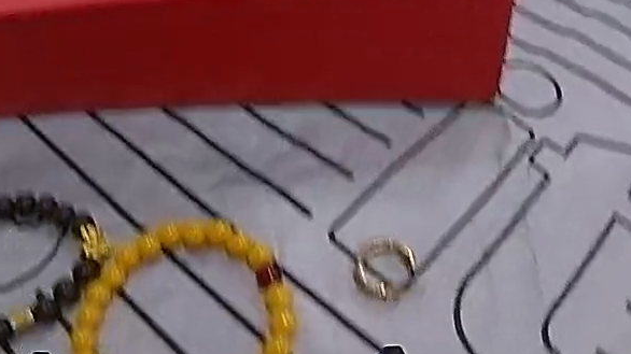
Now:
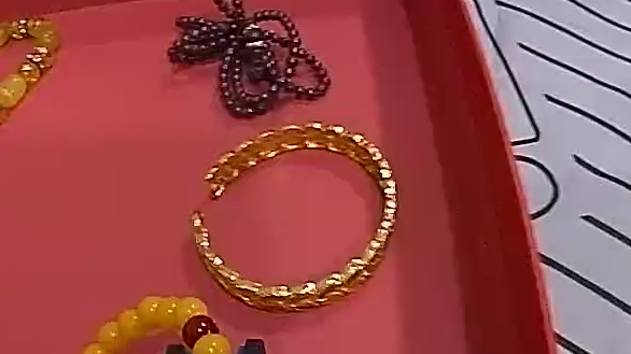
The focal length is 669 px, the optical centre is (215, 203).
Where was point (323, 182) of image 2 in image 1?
out of view
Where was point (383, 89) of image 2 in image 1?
out of view
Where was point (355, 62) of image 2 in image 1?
out of view
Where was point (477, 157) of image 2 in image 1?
out of view
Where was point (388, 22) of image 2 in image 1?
out of view
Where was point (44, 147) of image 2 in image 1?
out of view
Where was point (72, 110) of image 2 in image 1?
out of view
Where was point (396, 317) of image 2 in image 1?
out of view
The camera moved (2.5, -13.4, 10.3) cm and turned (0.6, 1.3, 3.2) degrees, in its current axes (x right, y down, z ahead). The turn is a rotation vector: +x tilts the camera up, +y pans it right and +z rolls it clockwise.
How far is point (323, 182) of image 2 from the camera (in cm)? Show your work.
In image 1: out of view, so can't triangulate
Depth ~ 19.2 cm
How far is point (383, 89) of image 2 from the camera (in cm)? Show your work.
In image 1: out of view, so can't triangulate
Depth ~ 20.9 cm
